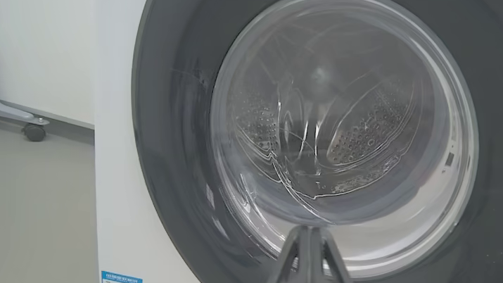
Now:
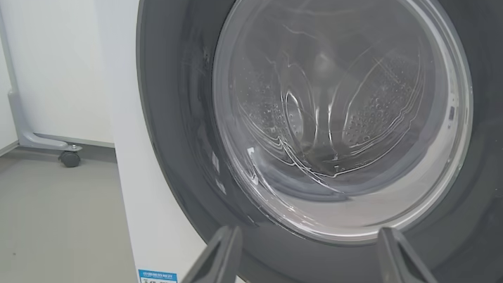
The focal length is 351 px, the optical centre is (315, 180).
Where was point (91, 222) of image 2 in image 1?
[51, 205]
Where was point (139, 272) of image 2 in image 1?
[102, 274]
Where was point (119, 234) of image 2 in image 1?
[80, 223]
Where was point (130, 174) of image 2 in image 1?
[108, 171]
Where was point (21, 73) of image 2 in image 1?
out of view
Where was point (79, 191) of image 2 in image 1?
[40, 169]
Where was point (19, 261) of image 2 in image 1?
out of view
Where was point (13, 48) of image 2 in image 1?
out of view
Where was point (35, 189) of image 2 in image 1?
out of view
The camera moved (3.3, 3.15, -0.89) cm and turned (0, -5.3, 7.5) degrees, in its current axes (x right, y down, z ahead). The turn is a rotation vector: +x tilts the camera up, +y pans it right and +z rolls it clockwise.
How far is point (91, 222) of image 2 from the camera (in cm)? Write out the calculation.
Same point in image 1: (51, 205)
Lens distortion: too large to triangulate
Depth by eye ≈ 91.8 cm
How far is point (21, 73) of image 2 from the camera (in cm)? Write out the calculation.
Same point in image 1: out of view, so can't triangulate
Depth by eye ≈ 100.8 cm
